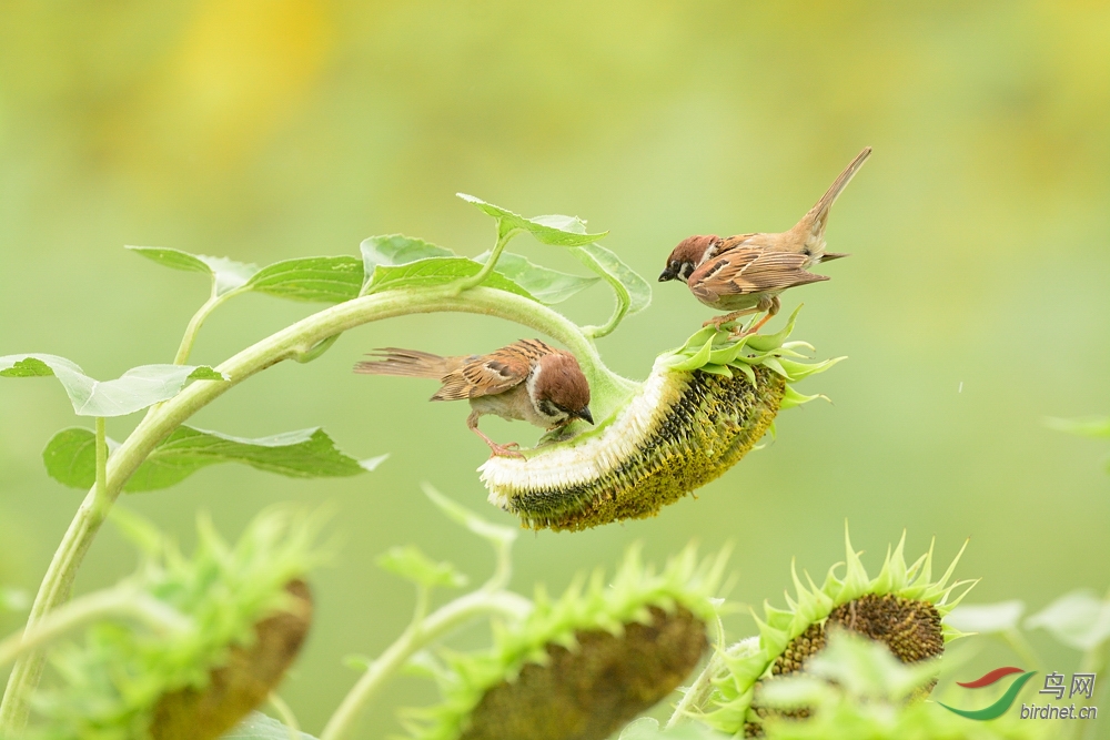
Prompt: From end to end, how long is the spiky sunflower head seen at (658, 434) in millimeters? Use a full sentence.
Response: The maximum extent of the spiky sunflower head seen at (658, 434) is roughly 171 mm.

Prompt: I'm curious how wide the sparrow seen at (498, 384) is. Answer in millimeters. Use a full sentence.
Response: The span of the sparrow seen at (498, 384) from edge to edge is 63 mm.

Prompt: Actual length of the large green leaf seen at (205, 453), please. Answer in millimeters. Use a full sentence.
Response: At its longest, the large green leaf seen at (205, 453) measures roughly 180 mm.

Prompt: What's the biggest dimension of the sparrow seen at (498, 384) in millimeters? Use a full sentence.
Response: At its longest, the sparrow seen at (498, 384) measures roughly 134 mm.

